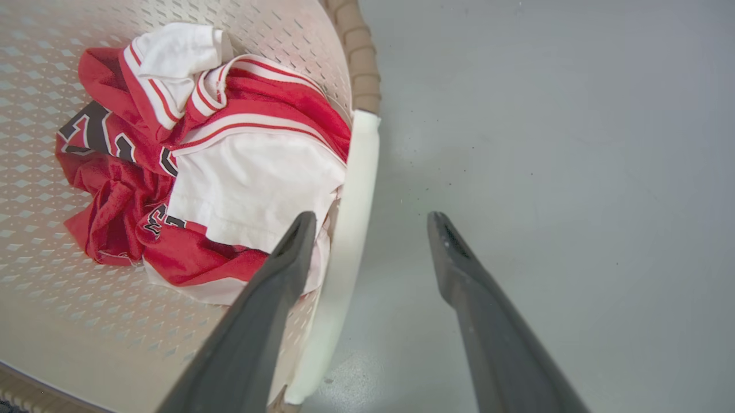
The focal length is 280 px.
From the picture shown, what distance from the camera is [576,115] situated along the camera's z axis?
0.24m

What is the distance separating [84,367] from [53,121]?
0.23 m

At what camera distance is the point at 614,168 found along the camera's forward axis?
0.797 feet

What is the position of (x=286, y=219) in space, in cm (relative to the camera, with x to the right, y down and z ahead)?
(-6.5, 1.3, 23.7)

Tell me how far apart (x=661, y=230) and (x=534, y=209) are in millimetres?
115

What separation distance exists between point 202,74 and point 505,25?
0.25 meters

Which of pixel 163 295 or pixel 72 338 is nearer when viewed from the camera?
pixel 72 338

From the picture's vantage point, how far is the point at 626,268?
0.25m

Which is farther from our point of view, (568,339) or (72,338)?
(568,339)

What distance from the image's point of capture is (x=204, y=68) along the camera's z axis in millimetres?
216

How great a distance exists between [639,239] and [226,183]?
362 millimetres

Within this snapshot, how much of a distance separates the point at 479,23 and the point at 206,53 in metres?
0.23

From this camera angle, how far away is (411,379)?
27.5cm

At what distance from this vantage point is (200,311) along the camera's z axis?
0.24 m

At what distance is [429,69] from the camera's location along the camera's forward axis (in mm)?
249

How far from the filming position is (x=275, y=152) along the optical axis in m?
0.22

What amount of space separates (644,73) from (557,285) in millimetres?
199

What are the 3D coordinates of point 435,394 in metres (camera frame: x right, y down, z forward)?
(0.069, 0.186, 0.272)

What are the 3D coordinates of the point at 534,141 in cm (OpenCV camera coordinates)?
(15.0, -5.5, 24.8)

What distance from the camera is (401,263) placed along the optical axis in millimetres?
270

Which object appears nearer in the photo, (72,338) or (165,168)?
(72,338)
